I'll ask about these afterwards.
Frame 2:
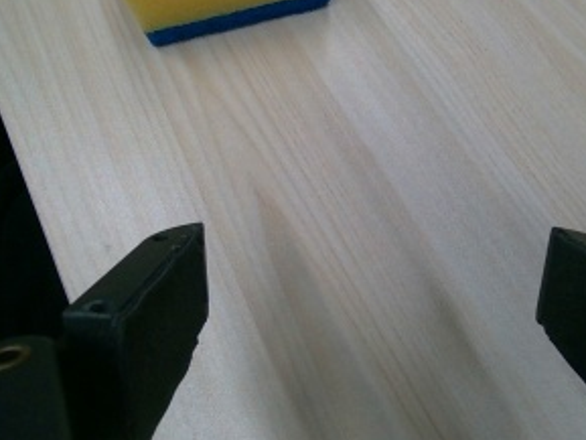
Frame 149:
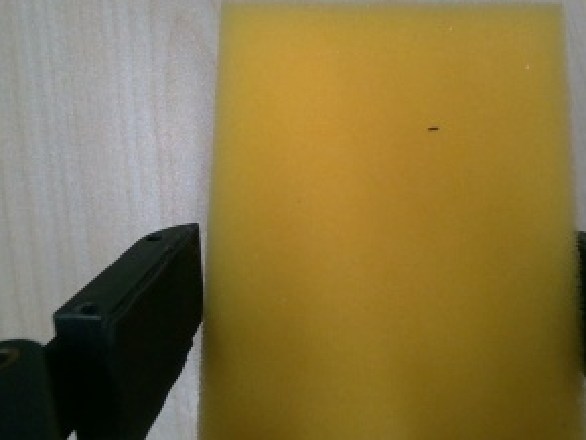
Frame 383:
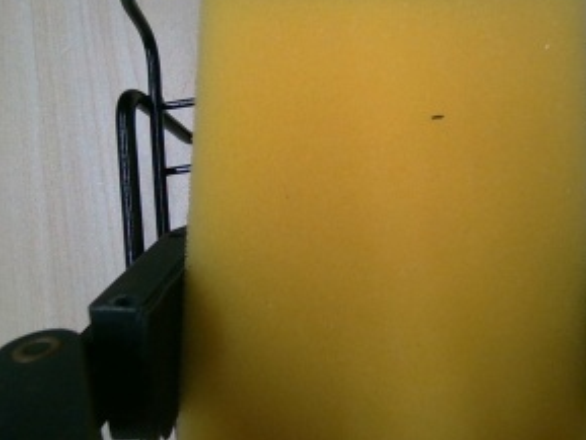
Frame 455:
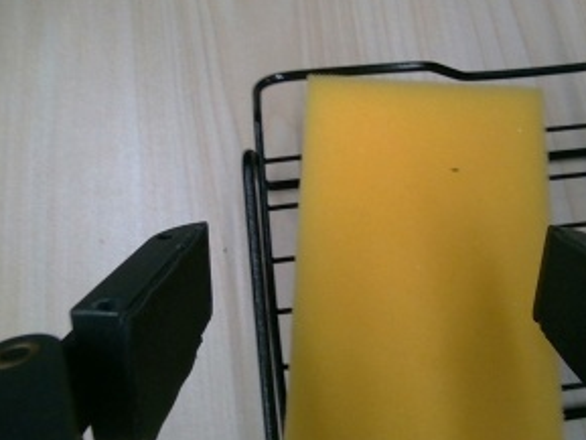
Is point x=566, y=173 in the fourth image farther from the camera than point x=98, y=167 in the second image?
Yes.
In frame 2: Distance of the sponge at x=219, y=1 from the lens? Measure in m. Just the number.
0.153
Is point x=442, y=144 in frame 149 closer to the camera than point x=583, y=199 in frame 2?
Yes.
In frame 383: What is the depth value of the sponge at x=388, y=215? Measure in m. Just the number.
0.071
